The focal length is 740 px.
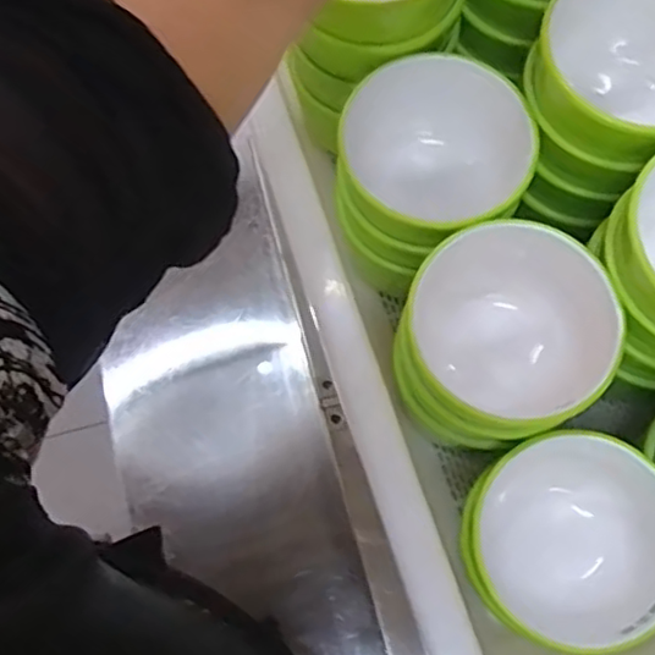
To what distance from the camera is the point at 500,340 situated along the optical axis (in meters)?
0.43

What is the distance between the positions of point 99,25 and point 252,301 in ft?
1.41

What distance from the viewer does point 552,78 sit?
1.333ft

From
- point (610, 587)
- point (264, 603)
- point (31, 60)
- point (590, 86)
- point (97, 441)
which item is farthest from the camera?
point (97, 441)

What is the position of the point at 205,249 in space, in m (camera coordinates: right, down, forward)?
(-0.043, -0.027, 0.263)

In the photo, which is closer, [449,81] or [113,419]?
[449,81]

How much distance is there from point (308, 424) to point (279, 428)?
0.085ft

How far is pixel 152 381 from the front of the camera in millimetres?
625

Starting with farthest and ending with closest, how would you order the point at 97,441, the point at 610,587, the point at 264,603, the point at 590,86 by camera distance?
the point at 97,441
the point at 264,603
the point at 590,86
the point at 610,587

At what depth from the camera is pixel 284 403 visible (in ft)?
2.04

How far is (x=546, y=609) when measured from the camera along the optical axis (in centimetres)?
41.5

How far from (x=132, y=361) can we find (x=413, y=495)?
13.66 inches

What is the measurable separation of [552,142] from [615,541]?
22.7 cm

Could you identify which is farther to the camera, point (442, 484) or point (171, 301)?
point (171, 301)

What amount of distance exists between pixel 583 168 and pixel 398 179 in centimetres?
10.9

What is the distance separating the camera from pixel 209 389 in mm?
631

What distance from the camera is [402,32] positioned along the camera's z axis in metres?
0.42

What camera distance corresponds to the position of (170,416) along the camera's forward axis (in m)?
0.62

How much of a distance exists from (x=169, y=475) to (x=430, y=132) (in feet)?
1.15

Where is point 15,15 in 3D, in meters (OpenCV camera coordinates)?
(-0.086, -0.086, 0.206)

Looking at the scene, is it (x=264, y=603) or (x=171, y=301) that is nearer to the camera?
(x=264, y=603)

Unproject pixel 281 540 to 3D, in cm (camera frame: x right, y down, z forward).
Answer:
(-3.6, 16.6, 57.1)

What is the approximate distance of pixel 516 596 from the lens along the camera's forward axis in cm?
42.3
